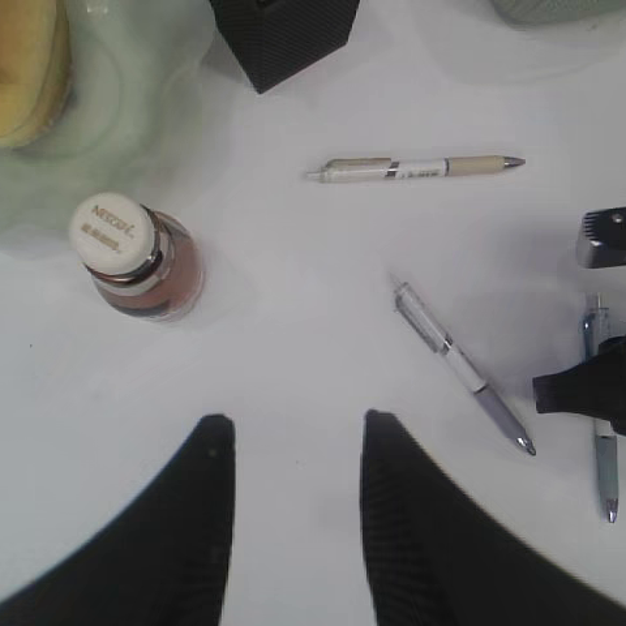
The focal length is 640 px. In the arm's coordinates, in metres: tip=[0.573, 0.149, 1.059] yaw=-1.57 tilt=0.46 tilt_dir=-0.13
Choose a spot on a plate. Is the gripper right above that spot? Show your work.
Plate: at (138, 51)
Going straight down, the gripper lands at: (260, 381)
Error right in the picture ≈ -0.081 m
Error up in the picture ≈ 0.214 m
Picture right, in the arm's axes = (cos(yaw), sin(yaw)) = (cos(-1.57), sin(-1.57)) = (0.001, -1.000)
Picture up, in the arm's axes = (-sin(yaw), cos(yaw)) = (1.000, 0.001)
Move = error right * picture right + error up * picture up = -0.081 * (0.001, -1.000) + 0.214 * (1.000, 0.001) = (0.214, 0.081) m
Goal = tip + move = (0.573, 0.149) + (0.214, 0.081) = (0.787, 0.230) m
Distance to move = sqrt(0.214^2 + 0.081^2) = 0.229 m
Lined up (within 0.02 m)? 0.229 >= 0.02, so no
